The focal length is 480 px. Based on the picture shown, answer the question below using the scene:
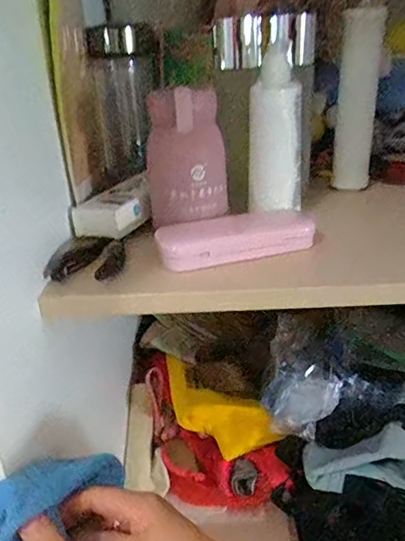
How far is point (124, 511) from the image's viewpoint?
33.3 cm

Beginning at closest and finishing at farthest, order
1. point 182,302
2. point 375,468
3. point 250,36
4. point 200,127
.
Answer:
point 182,302
point 200,127
point 250,36
point 375,468

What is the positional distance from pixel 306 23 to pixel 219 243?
0.26 m

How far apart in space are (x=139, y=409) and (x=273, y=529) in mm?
243

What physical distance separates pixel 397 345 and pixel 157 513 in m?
0.37

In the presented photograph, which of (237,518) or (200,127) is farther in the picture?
(237,518)

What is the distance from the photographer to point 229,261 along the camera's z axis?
0.41 m

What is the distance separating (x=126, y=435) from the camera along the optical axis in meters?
0.67

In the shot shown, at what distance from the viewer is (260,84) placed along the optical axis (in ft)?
1.50

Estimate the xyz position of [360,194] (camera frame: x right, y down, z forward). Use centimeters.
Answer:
(20.0, -9.6, 60.0)

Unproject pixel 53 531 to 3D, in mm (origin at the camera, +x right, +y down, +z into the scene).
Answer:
(-97, 169, 308)

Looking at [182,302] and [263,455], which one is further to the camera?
[263,455]

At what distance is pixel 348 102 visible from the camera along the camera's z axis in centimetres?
55.6

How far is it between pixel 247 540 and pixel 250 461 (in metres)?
0.10

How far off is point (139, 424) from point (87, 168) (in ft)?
1.22

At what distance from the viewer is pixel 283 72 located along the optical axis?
46.6 cm

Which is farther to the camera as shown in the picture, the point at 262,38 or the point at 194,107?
the point at 262,38

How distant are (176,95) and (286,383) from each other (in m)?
0.38

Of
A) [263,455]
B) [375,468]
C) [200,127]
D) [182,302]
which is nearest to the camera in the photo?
[182,302]

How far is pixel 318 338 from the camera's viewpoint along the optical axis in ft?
2.00

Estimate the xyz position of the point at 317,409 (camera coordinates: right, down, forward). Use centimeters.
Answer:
(14.8, 17.9, 60.2)

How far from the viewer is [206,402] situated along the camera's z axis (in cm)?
61.4

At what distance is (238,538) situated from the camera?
23.84 inches
